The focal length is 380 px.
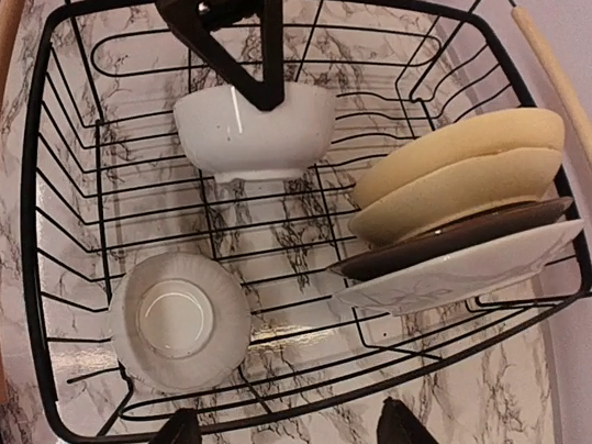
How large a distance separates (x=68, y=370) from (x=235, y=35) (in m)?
0.43

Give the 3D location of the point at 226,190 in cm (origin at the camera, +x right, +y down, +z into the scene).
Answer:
(-6.9, -3.1, 37.4)

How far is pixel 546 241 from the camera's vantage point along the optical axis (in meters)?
0.19

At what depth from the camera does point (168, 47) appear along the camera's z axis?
1.355 feet

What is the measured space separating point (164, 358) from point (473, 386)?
341mm

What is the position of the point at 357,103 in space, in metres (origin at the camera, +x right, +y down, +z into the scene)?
(0.077, -0.147, 0.453)

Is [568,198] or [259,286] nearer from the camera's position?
[568,198]

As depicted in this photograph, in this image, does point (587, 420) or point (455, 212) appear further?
point (587, 420)

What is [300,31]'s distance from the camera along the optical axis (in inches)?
18.59

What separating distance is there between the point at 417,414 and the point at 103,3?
478 mm

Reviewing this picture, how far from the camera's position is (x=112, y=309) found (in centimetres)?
24.7

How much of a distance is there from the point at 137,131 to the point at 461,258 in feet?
1.09

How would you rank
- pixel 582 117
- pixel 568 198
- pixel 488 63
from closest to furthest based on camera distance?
pixel 568 198 < pixel 582 117 < pixel 488 63

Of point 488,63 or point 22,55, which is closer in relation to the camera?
point 22,55

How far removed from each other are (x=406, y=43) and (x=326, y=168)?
10.98 inches

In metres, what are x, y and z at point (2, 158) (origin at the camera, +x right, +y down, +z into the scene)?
(-0.315, -0.071, 0.320)

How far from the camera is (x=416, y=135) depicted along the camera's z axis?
18.19 inches

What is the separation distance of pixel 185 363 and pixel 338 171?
0.857ft

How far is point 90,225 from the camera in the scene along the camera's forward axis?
1.074 ft

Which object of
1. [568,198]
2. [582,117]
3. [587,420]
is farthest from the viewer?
[587,420]

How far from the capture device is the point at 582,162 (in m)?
0.38

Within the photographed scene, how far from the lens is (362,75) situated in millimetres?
472

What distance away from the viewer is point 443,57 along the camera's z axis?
0.53 meters
